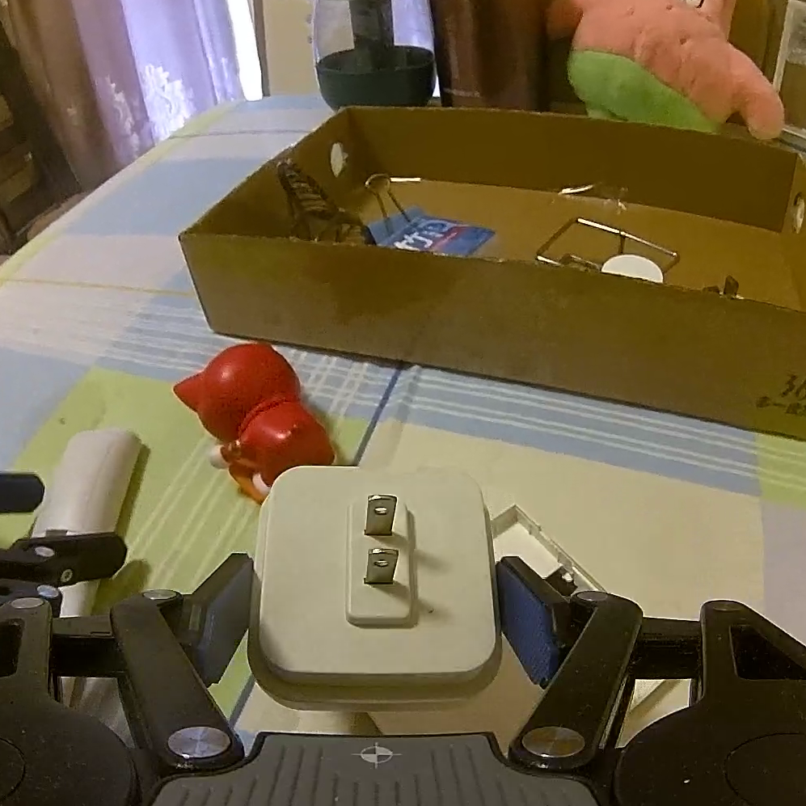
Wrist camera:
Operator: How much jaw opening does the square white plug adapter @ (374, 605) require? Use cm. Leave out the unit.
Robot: 4.9
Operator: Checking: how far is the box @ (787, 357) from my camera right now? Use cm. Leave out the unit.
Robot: 20.2
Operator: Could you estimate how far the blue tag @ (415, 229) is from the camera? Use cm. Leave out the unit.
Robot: 32.1
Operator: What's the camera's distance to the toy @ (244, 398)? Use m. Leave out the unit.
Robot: 0.242
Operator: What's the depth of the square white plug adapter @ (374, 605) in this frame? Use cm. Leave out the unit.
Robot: 11.5
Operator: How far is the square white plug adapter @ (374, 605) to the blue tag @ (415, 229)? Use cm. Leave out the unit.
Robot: 25.1
